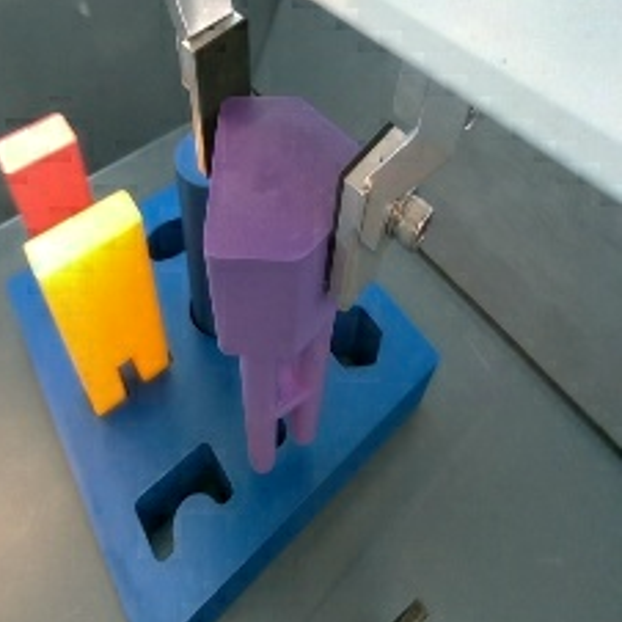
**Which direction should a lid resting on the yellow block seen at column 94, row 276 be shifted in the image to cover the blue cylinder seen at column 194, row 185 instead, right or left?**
Right

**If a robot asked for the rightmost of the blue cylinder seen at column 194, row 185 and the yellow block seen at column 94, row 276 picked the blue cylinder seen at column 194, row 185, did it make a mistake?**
No

